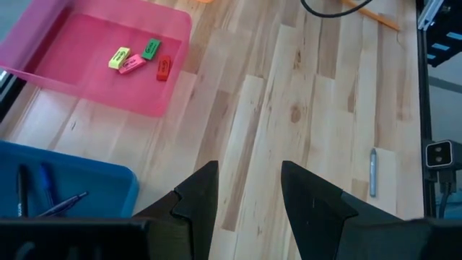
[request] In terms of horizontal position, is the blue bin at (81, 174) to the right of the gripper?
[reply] no
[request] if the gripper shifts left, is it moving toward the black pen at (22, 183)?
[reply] yes
